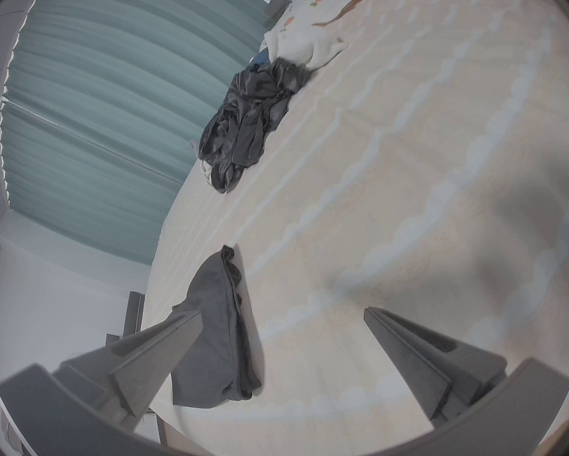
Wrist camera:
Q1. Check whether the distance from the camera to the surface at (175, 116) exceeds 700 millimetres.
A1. Yep

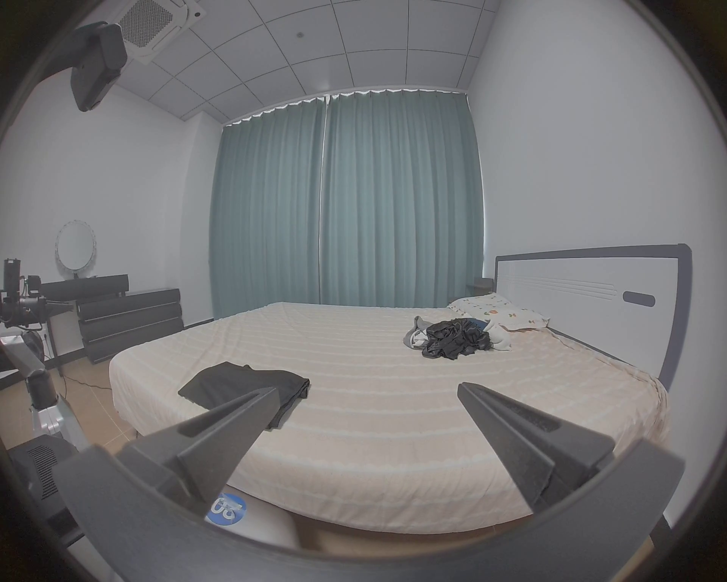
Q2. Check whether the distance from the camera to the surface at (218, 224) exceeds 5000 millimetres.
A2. Nope

